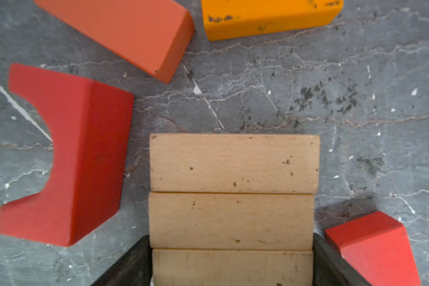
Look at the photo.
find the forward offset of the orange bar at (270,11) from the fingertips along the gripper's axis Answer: 27mm
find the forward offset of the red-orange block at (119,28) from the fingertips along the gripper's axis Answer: 26mm
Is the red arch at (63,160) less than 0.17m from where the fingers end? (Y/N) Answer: Y
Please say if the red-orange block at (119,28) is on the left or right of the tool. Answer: left
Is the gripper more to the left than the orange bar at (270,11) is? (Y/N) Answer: Y
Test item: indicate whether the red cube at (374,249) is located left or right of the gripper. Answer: right
